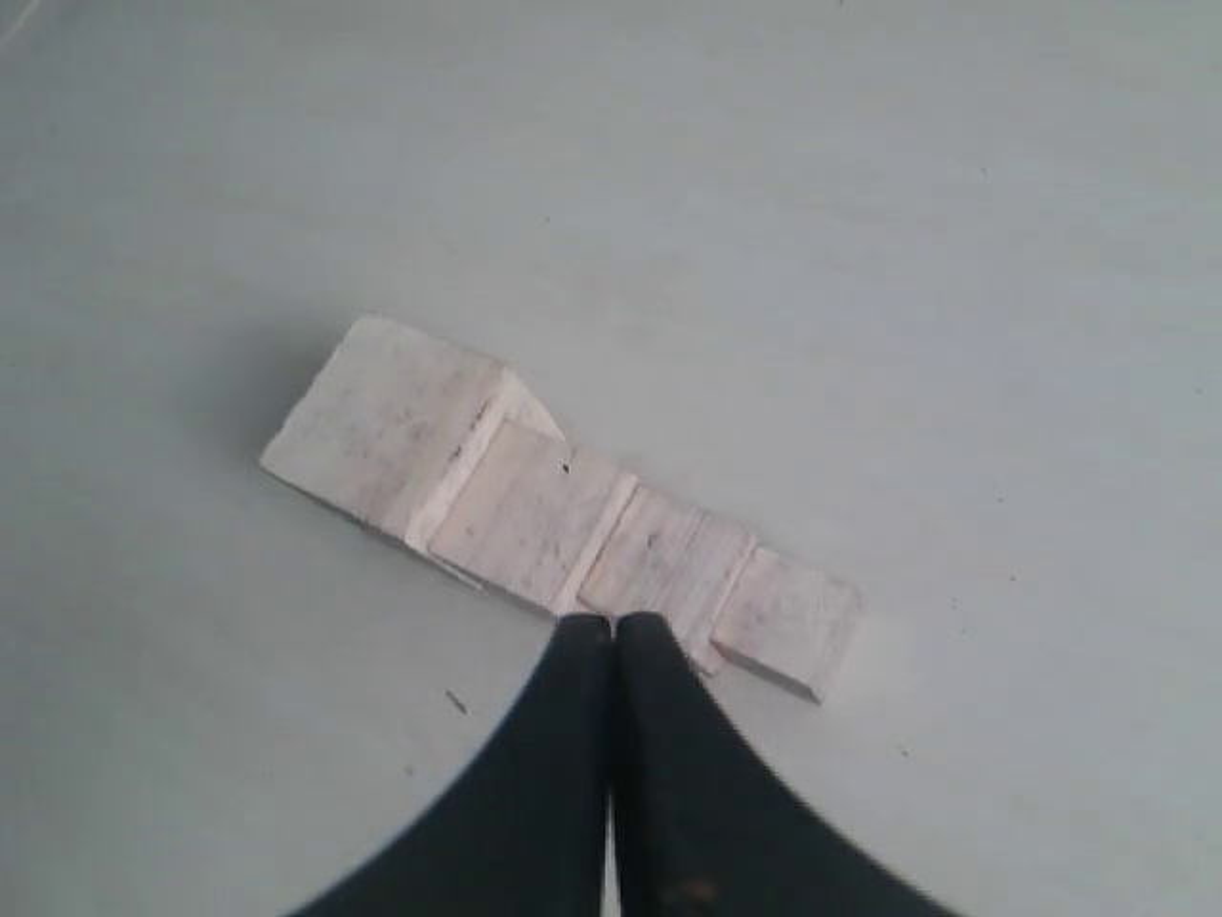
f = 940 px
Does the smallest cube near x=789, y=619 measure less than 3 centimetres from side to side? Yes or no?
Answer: no
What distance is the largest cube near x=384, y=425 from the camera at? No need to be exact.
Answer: approx. 37 centimetres
